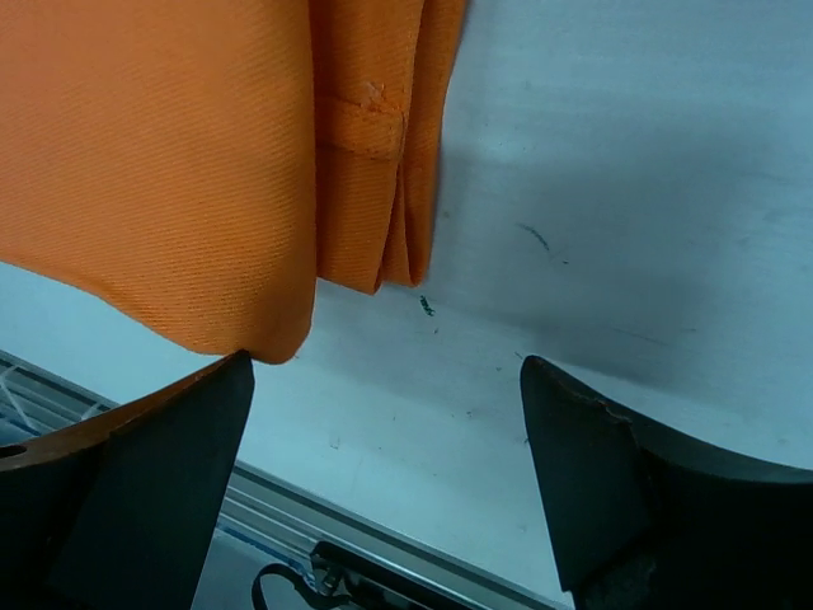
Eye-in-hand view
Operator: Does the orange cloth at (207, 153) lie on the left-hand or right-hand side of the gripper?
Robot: To grasp the orange cloth at (207, 153), the jaws have to slide left.
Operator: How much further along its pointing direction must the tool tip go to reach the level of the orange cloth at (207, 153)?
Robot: Depth-wise, along the approach, the orange cloth at (207, 153) lies in front of the fingers by 21mm.
